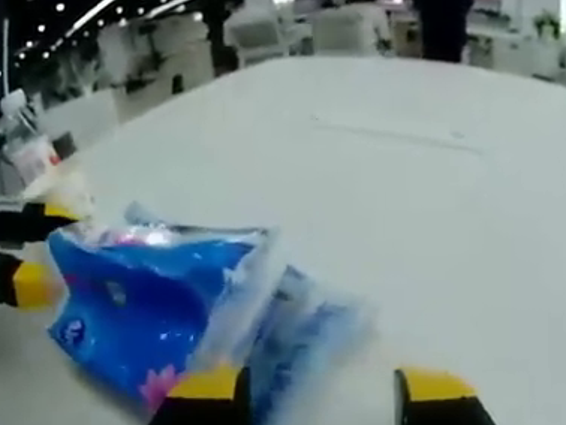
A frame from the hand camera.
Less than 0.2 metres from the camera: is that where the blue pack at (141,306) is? yes
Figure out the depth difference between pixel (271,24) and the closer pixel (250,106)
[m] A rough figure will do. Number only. 1.88
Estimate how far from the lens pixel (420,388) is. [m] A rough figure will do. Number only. 0.08
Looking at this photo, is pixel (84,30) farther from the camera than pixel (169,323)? yes
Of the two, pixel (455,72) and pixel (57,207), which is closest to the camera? pixel (57,207)
